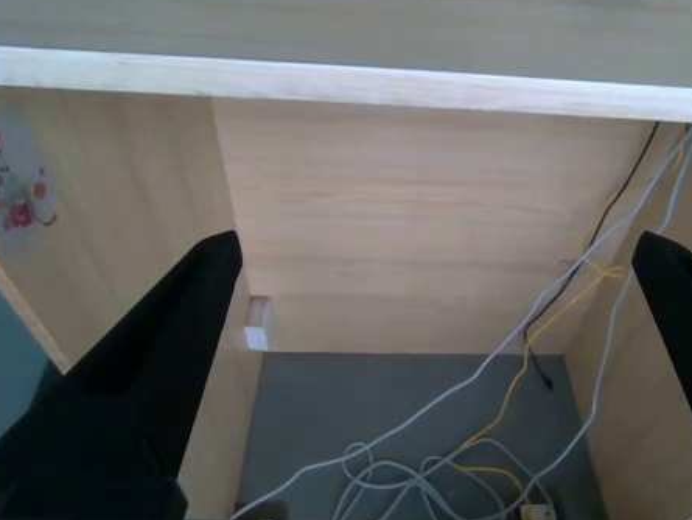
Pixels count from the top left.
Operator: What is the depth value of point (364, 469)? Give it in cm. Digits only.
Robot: 116.0
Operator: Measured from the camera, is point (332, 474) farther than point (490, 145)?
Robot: Yes.
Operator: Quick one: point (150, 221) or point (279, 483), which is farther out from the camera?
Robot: point (279, 483)
